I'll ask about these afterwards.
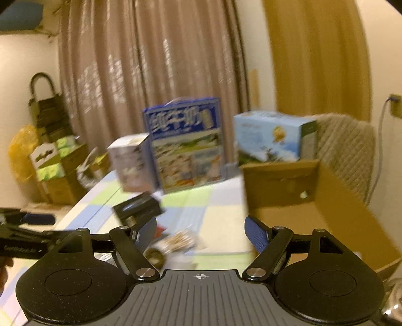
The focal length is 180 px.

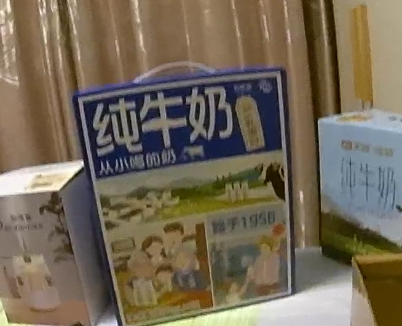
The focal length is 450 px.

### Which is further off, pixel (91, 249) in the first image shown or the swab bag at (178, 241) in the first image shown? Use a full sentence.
Of pixel (91, 249) in the first image shown and the swab bag at (178, 241) in the first image shown, the more remote from the camera is the swab bag at (178, 241) in the first image shown.

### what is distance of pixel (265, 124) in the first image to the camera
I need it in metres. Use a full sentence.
The distance between the lens and pixel (265, 124) in the first image is 0.56 m.

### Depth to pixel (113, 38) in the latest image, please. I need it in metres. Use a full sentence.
From where the picture was taken, pixel (113, 38) in the latest image is about 1.54 m away.

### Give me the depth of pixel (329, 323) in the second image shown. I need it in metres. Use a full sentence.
From the look of it, pixel (329, 323) in the second image shown is 0.49 m from the camera.

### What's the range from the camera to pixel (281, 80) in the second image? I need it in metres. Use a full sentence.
The z-distance from the camera to pixel (281, 80) in the second image is 0.50 m.

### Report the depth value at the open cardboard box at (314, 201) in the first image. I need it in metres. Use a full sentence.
The distance from the camera to the open cardboard box at (314, 201) in the first image is 0.46 m.

